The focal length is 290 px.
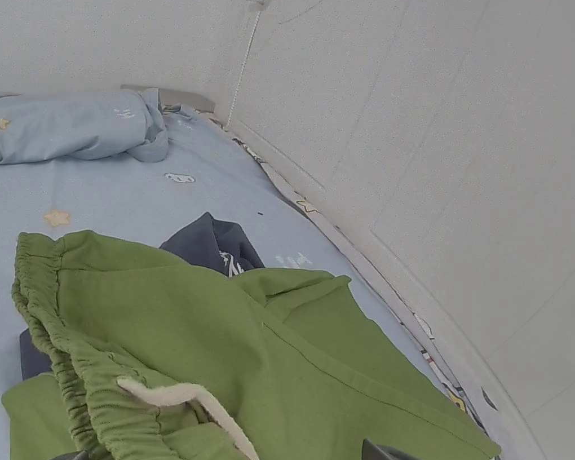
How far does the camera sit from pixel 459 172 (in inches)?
14.34

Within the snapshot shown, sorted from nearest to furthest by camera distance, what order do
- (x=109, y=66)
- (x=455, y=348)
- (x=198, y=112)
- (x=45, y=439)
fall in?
(x=45, y=439) → (x=455, y=348) → (x=198, y=112) → (x=109, y=66)

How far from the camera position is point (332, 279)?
1.083 feet

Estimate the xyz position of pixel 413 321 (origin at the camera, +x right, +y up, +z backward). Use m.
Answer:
(0.173, -0.113, -0.374)

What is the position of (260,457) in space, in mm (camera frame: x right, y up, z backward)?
(-8, -110, -115)

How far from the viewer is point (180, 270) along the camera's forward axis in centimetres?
17.7

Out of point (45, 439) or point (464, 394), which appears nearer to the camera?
point (45, 439)

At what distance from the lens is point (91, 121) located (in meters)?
0.45

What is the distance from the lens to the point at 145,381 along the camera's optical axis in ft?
0.31

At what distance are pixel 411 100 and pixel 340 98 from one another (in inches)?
6.14

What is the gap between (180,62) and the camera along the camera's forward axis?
1.30m

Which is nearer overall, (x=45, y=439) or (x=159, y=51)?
(x=45, y=439)

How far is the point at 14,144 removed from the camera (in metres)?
0.35

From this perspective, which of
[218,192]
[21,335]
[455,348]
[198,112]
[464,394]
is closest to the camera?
[21,335]

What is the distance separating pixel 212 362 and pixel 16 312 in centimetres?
18.2

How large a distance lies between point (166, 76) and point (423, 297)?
143.8cm

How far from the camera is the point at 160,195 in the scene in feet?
1.34

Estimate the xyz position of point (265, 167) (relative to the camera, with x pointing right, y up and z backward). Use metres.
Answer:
(-0.043, 0.134, -0.634)

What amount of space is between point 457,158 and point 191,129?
0.62 metres

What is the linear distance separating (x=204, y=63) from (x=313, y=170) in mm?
1113

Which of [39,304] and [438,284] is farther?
[438,284]

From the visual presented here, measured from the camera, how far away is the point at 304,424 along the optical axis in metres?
0.15

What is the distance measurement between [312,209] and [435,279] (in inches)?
9.04
